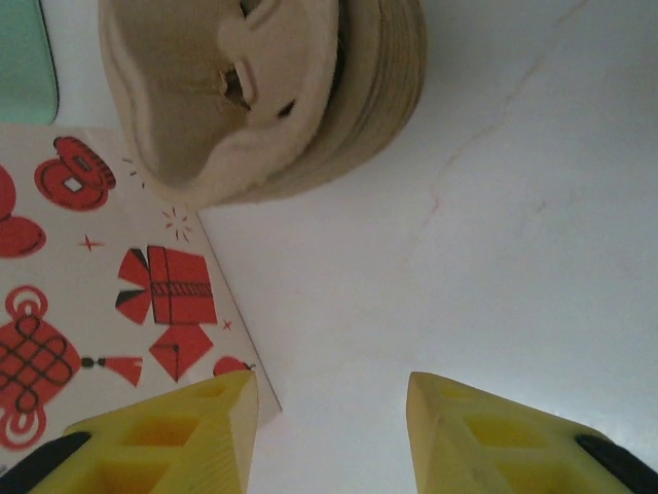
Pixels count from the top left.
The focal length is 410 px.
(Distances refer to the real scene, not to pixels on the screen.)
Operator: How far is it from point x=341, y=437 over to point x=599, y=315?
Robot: Approximately 15.5 cm
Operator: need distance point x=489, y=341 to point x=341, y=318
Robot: Approximately 7.8 cm
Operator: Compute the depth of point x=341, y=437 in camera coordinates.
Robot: Approximately 23.9 cm
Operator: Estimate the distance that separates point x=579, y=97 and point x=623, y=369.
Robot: Approximately 10.4 cm
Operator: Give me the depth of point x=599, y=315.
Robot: Approximately 15.3 cm
